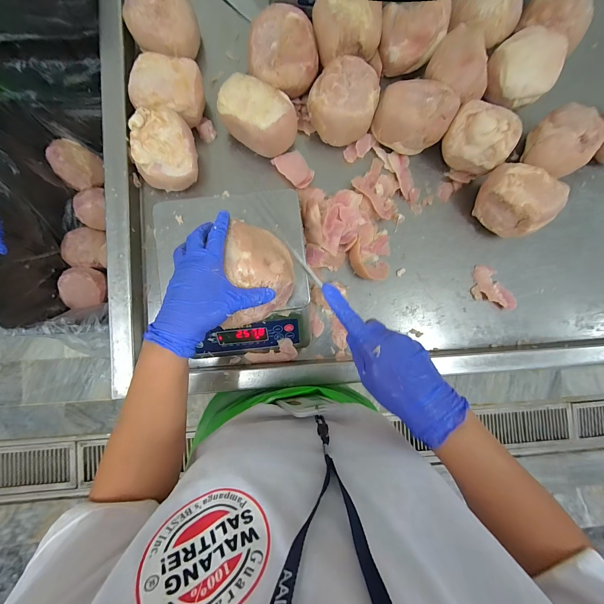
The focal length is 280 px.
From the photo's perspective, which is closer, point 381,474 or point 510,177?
point 381,474

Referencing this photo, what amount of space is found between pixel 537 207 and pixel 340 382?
468 mm

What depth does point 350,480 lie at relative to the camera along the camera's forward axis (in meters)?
0.24

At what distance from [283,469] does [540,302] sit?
625 millimetres

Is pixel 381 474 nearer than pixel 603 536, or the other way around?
pixel 381 474

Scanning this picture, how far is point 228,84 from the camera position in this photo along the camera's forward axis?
474mm

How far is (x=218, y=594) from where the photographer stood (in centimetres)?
16.6

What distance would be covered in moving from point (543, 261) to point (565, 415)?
1.32 m

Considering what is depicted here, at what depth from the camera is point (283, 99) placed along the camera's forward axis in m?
0.48

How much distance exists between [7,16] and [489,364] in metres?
1.09

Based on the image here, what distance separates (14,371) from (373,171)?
1.68 meters

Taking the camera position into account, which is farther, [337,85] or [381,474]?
[337,85]

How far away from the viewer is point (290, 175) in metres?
0.55

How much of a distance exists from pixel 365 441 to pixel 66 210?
3.052 feet

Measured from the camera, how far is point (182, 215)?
1.410ft

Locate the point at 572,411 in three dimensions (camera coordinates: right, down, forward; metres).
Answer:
(1.378, 0.560, 1.444)

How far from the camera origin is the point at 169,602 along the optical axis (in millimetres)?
167

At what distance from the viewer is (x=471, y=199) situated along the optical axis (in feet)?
1.94

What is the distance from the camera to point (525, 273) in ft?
1.97

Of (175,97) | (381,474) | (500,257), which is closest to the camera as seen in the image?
(381,474)

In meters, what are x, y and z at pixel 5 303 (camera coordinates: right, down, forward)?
(-0.644, 0.003, 0.614)

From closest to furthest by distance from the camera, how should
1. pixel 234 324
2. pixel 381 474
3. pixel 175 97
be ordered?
pixel 381 474, pixel 234 324, pixel 175 97

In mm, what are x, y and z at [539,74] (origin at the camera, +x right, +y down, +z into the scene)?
(449, -429, 534)
